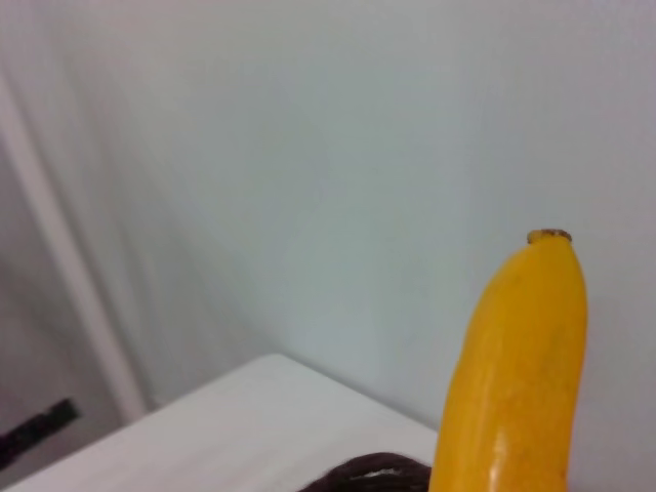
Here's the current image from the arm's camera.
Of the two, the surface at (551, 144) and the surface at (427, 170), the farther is the surface at (427, 170).
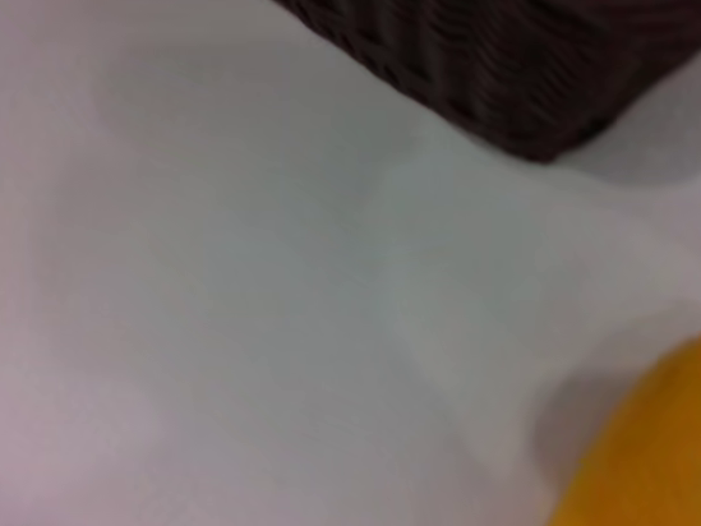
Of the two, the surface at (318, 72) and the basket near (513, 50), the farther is the surface at (318, 72).
